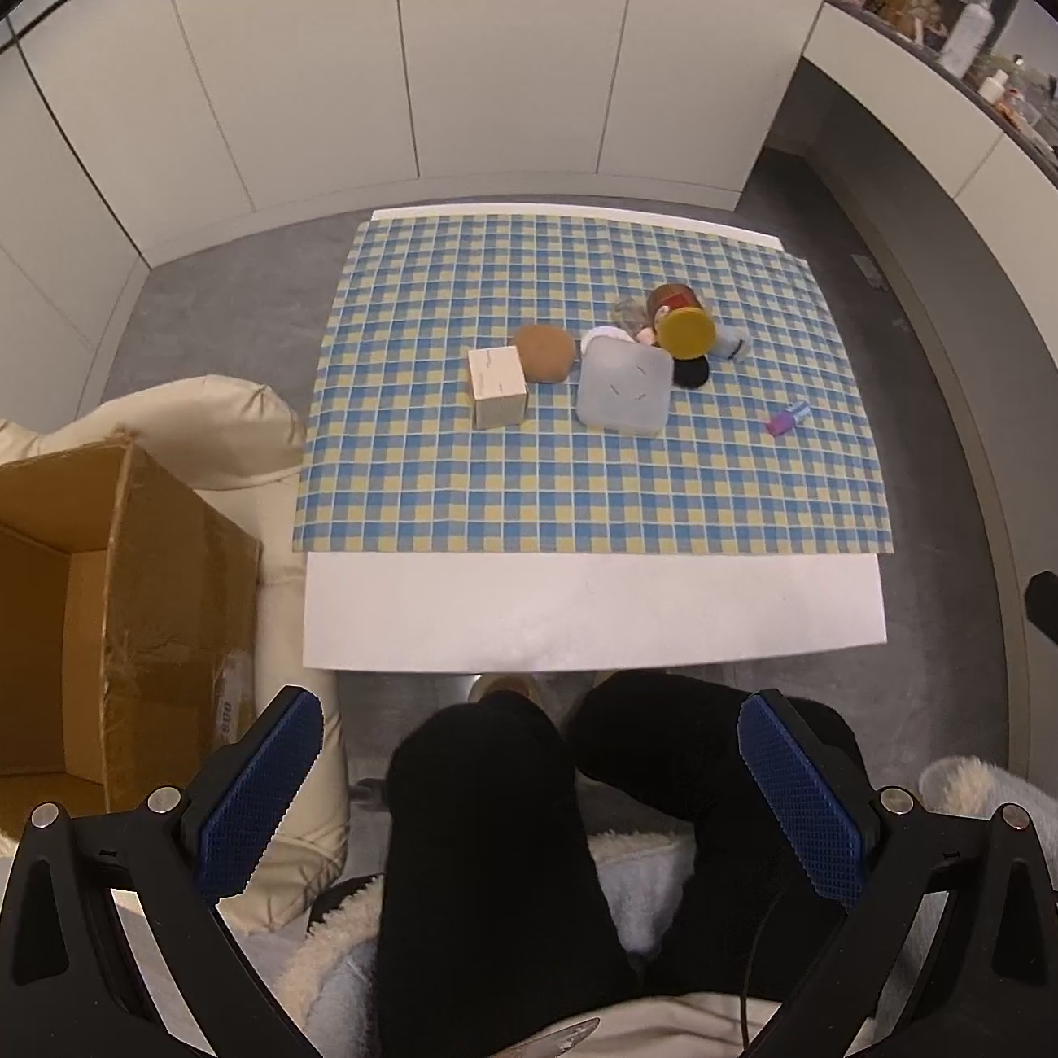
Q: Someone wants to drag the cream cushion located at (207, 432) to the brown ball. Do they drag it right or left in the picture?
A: right
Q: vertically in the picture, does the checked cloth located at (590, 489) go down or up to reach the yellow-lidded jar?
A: up
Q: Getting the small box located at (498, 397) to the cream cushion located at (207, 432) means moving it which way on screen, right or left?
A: left
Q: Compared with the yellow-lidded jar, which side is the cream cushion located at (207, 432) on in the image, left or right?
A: left
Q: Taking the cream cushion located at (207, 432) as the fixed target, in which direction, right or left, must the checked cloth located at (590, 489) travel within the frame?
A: left
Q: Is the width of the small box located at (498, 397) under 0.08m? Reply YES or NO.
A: YES
